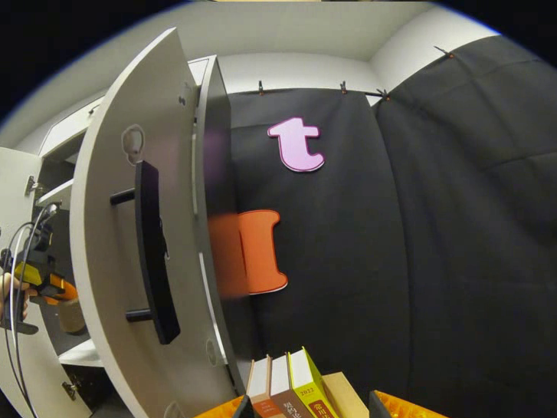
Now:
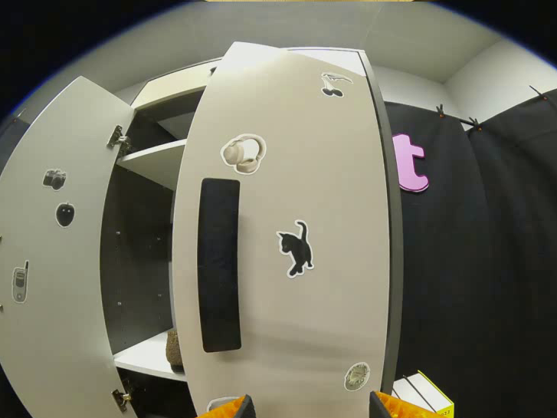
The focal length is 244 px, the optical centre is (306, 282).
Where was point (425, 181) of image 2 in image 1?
[320, 159]
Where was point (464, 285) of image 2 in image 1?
[371, 257]
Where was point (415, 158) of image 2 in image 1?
[308, 138]
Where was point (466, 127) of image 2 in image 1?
[372, 99]
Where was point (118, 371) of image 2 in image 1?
[63, 367]
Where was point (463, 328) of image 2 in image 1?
[379, 300]
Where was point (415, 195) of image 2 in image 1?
[309, 174]
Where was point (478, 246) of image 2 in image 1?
[383, 215]
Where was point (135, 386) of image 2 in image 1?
[81, 380]
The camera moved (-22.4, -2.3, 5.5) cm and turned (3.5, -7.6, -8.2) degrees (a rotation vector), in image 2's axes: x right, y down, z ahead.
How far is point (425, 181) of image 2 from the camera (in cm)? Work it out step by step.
Same point in image 1: (320, 159)
Lens distortion: too large to triangulate
Depth by eye: about 75.1 cm
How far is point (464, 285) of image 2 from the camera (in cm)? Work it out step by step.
Same point in image 1: (371, 257)
Lens distortion: too large to triangulate
Depth by eye: about 75.2 cm
